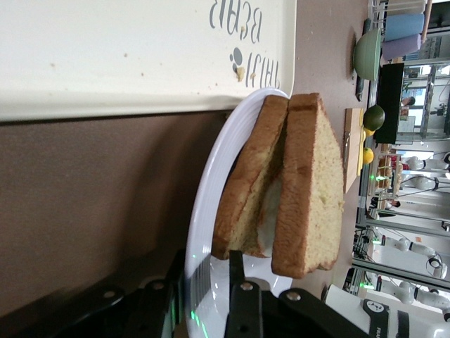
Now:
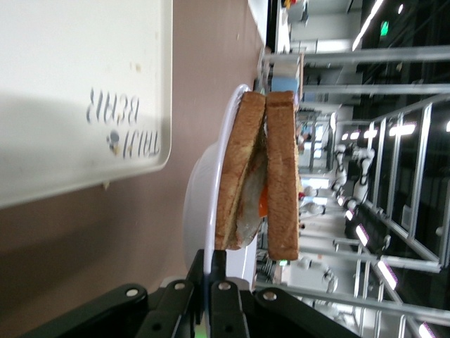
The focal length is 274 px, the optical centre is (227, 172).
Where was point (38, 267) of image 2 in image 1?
[164, 207]
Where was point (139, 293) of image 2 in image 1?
on the gripper
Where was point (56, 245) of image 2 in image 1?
[181, 183]
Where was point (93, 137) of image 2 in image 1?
[216, 50]
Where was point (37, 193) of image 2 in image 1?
[161, 110]
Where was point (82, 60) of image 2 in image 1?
out of view
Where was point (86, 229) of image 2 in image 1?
hidden
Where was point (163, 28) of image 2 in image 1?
out of view
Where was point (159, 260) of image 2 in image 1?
hidden
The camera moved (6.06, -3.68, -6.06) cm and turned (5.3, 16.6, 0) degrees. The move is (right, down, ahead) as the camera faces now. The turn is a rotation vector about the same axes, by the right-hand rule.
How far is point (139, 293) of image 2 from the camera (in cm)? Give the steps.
In image 1: it moves with the camera, so can't triangulate
Depth ≈ 11.0 cm
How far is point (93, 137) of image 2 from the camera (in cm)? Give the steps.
In image 1: (216, 50)
Lens distortion: small
Corrected for the turn = (216, 50) rotated by (-5.3, -16.6, 0) degrees = (135, 74)
Shift in y = 74 − 137 = -63 px
Pixels from centre = 74 − 172 = -98 px
Depth = (focal length × move down − pixels from centre × move ahead) ÷ shift = (274 × (-3.68) − (-98) × (-6.06)) ÷ (-63) = (-1008.32 − 593.88) ÷ (-63) = -1602.2 ÷ (-63) = 25.4 cm
